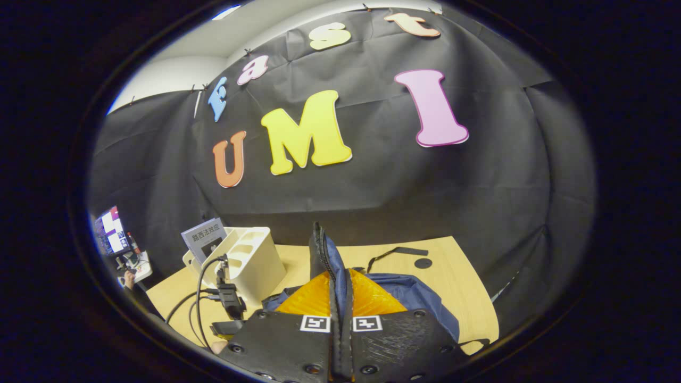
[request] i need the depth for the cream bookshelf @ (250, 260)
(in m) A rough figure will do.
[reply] 0.37 m
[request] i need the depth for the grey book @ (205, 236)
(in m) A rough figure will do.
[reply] 0.40 m
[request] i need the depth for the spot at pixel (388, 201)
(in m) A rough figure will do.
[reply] 0.53 m
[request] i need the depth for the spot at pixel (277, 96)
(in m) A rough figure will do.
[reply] 0.57 m
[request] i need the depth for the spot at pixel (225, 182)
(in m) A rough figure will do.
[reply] 0.82 m
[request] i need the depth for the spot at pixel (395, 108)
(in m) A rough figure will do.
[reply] 0.43 m
